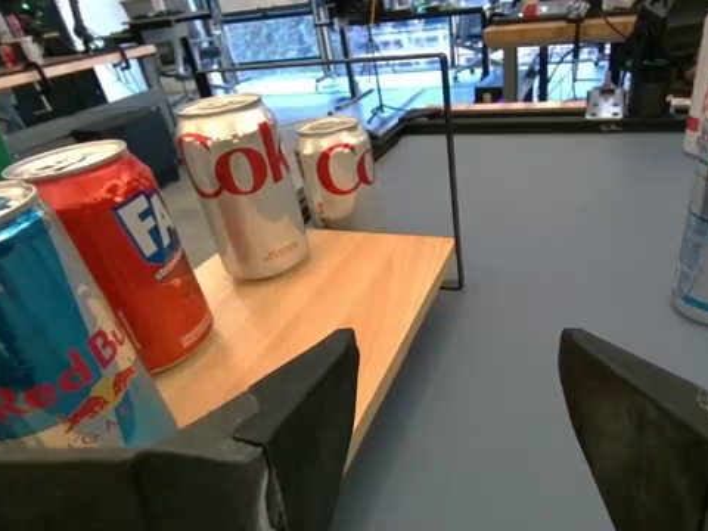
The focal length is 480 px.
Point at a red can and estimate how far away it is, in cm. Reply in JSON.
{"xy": [96, 185], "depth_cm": 22.7}
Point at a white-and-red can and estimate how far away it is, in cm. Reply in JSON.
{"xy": [227, 130], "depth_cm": 29.9}
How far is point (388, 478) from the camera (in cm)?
25.0
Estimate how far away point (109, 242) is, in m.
0.23
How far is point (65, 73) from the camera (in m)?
2.58
